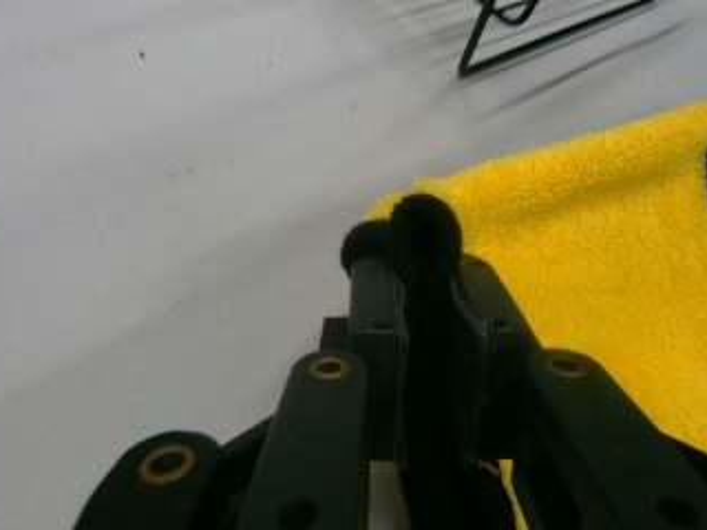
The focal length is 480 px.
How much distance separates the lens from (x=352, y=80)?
0.701 ft

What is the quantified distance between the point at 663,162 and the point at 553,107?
0.383ft

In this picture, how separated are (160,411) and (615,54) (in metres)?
0.297

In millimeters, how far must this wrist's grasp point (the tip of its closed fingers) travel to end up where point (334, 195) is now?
75

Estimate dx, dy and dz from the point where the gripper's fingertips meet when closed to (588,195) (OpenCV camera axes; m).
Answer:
(0.050, -0.026, 0.013)

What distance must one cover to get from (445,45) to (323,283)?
15.6 centimetres

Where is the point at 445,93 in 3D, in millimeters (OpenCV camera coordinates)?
(43, -80, 222)

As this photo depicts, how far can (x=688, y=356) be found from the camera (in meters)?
0.143

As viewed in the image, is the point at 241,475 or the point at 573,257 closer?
the point at 241,475

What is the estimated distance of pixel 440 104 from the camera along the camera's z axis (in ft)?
0.711

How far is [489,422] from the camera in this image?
0.074 meters

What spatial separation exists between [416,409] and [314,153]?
12.4 cm

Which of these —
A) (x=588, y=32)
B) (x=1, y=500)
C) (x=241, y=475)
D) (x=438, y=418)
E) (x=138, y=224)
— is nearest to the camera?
(x=241, y=475)

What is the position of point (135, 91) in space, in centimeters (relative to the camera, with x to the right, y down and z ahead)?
(-8.3, -6.7, 18.6)

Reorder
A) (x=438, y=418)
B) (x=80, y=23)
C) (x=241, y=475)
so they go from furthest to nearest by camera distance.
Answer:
(x=80, y=23), (x=438, y=418), (x=241, y=475)

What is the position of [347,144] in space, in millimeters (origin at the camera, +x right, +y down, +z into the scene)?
(-2, -48, 192)

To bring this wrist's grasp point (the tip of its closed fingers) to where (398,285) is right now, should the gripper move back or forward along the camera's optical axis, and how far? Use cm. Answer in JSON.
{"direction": "back", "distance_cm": 2.4}

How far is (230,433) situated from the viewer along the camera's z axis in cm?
12.9

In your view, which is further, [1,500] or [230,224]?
[230,224]

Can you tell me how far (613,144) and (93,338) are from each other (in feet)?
0.487

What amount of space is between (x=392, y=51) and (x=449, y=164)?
72 millimetres

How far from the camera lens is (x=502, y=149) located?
8.24 inches

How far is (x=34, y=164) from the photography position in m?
0.160

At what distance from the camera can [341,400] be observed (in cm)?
6.3

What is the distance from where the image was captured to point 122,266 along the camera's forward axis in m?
0.148

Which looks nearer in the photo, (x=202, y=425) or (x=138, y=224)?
(x=202, y=425)

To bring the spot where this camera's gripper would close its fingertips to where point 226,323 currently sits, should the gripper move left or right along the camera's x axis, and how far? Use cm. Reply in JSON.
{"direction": "left", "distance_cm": 5.1}
